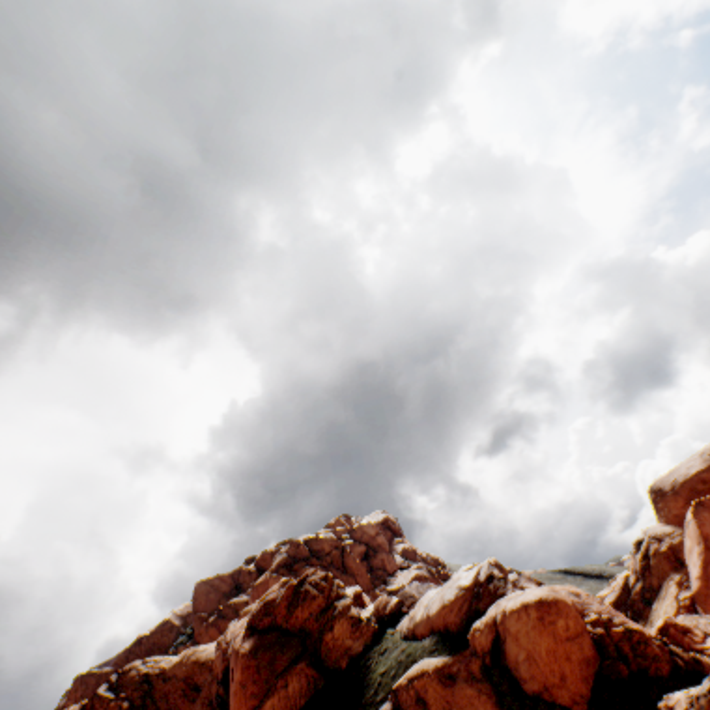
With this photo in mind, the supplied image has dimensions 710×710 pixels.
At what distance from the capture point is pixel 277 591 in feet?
173

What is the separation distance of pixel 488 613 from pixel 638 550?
4570cm

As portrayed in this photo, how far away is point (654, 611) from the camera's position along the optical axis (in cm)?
6698

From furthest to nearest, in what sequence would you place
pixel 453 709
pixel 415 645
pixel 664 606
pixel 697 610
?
pixel 664 606, pixel 697 610, pixel 415 645, pixel 453 709

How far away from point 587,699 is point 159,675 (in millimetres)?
47090

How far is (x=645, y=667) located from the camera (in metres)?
30.7

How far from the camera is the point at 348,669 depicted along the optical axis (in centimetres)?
4498

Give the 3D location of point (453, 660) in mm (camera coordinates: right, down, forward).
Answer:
(5481, 16714, 35783)

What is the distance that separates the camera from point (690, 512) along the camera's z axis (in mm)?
57227

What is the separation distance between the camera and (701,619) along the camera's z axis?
4756 centimetres

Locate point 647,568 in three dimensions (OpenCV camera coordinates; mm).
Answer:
(32433, 23021, 69754)

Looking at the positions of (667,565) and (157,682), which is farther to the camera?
(667,565)

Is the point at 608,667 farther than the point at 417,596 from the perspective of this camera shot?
No

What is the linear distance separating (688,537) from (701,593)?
568cm

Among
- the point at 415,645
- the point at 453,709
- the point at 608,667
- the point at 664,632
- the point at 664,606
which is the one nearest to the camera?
the point at 608,667

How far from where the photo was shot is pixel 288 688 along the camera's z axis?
154 ft

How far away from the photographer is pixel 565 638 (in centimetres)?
3168

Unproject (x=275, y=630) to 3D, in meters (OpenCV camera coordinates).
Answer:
(-6.41, 21.61, 51.03)

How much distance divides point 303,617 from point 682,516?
4596 cm

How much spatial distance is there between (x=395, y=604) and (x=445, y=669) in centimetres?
1223

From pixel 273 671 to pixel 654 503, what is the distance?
49564 mm

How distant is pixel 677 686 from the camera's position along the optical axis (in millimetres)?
29185
